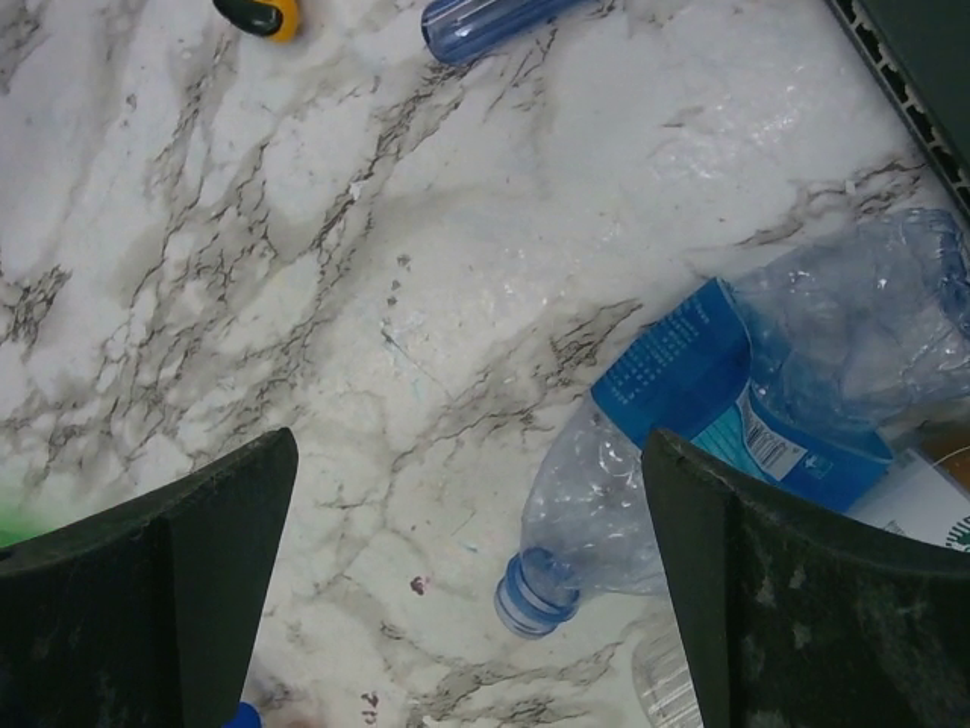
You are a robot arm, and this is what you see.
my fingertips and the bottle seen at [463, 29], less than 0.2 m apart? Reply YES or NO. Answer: YES
